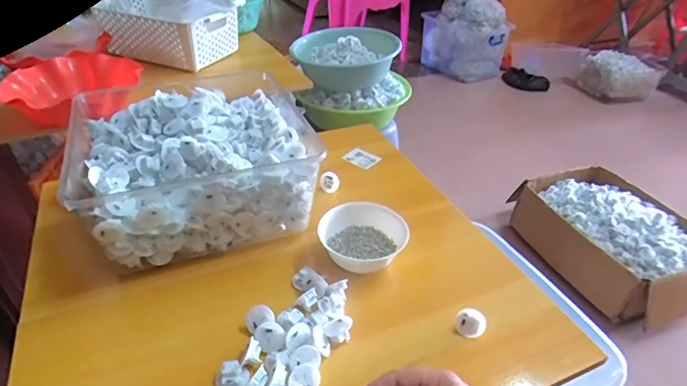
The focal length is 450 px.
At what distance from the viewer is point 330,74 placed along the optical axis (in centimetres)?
114.2

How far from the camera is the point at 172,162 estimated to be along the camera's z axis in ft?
1.887

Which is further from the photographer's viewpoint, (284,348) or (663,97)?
(663,97)

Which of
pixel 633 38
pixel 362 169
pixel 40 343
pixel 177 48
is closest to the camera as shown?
pixel 40 343

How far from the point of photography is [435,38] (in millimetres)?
2072

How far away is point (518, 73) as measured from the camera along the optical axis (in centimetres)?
197.3

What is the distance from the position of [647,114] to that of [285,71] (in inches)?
65.49

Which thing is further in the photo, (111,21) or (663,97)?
(663,97)

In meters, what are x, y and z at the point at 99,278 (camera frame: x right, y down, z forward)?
(-0.300, 0.105, 0.550)

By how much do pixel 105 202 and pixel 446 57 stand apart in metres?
1.826

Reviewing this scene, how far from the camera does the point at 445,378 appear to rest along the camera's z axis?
39.4 cm

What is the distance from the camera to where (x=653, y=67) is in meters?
1.838

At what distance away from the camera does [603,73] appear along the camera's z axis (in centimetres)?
187.5

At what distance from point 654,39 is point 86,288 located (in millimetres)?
2695

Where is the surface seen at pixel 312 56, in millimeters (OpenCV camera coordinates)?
(-83, -368, 1205)

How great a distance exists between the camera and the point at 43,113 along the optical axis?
0.732 meters

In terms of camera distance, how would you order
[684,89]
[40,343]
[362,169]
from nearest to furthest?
[40,343] → [362,169] → [684,89]

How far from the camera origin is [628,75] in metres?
1.818

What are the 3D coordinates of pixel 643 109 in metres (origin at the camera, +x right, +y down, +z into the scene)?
(1.261, -0.352, 1.883)

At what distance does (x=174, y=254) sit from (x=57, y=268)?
0.456 feet

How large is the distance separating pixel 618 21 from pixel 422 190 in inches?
76.10

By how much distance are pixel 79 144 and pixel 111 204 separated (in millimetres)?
141

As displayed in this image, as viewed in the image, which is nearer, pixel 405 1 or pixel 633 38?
pixel 405 1
